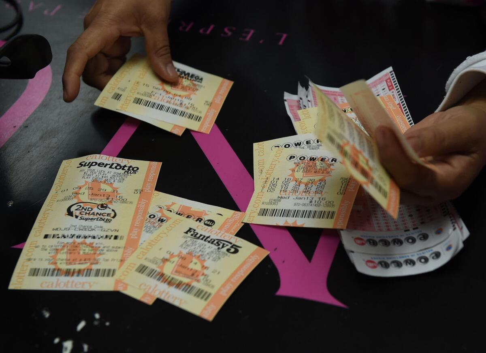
What's the spatial distance between the ticket barcode at (x=71, y=272) and the lottery ticket at (x=189, y=266)?
0.086 m
What depth does the camera see the point at (x=445, y=296) at?
0.485 m
Okay, the point at (x=154, y=107) versus the lottery ticket at (x=189, y=266): which one's closer to the camera?
the lottery ticket at (x=189, y=266)
From the camera, how far is the ticket barcode at (x=71, y=272)?
0.500 m
what is distance of the point at (x=390, y=286) to the camera
0.491 m
depth of the point at (x=37, y=52)
0.564 m
